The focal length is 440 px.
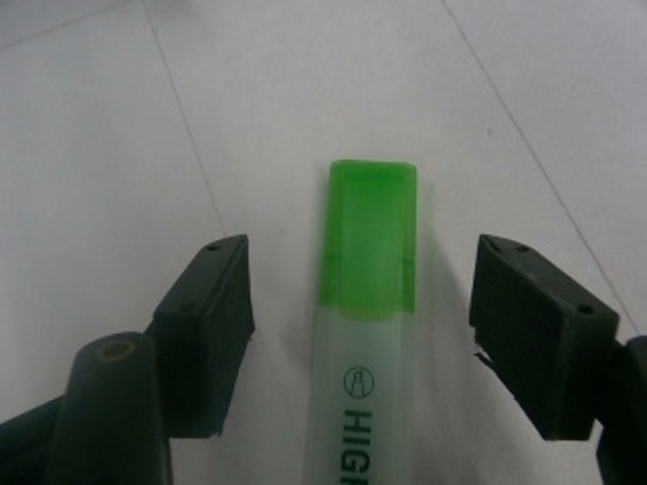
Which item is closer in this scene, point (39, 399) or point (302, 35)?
point (39, 399)

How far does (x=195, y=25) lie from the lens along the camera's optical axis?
14.4cm

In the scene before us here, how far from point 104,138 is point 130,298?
0.05 m

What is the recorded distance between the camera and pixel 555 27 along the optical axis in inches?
5.40

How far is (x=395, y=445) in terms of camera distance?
9.7 cm

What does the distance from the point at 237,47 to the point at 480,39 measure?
0.08m

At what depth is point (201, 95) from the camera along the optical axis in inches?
5.43

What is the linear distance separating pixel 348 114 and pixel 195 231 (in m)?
0.06

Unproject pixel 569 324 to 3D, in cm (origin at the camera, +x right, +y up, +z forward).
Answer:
(3.7, -1.2, 6.6)

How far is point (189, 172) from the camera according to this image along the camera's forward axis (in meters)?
0.13

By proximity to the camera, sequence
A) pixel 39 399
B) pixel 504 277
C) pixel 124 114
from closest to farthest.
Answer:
pixel 504 277 → pixel 39 399 → pixel 124 114

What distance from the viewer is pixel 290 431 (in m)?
0.11

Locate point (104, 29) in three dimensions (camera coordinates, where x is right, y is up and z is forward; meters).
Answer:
(-0.073, 0.071, 0.145)

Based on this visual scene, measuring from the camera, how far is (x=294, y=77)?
0.14 metres

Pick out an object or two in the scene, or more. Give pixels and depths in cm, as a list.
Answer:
- green-capped translucent plastic highlighter [366,334]: 10.2 cm

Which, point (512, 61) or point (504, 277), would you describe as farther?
point (512, 61)

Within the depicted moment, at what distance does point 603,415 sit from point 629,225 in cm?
7.3

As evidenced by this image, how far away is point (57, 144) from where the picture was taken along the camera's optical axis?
0.443ft
